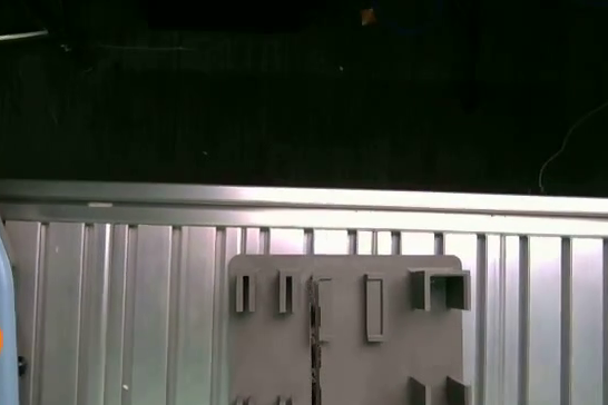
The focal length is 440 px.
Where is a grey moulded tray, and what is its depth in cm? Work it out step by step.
Pixel: (391, 308)
Edge pixels: (231, 372), (461, 372)
Size in the image = 461 - 231 = 230 px
Real size ≈ 20.3 cm
Distance from the camera = focal length × real size / size in the image = 440 × 20.3 / 230 = 38.8 cm
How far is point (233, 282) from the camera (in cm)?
39.0
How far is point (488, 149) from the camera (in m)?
1.188
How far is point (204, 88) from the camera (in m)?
1.176
